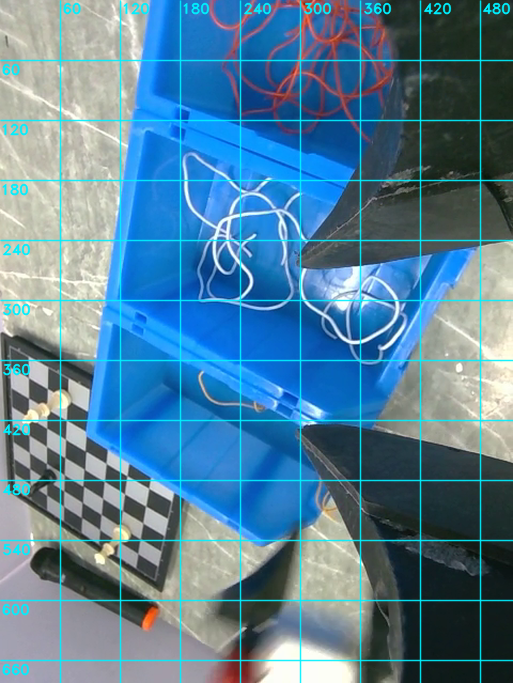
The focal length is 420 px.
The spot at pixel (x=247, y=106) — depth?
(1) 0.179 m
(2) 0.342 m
2

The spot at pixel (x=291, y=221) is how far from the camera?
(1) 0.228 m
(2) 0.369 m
2

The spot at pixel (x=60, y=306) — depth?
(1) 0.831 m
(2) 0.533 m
2

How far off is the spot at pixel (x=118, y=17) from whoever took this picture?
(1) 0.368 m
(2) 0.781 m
1

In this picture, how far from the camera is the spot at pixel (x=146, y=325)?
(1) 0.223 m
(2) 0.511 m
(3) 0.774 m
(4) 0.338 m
4

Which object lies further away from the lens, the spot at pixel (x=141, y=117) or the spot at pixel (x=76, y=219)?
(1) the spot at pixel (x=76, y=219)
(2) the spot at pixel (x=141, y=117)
1

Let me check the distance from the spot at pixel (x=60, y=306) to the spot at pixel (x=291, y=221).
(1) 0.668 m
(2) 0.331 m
2

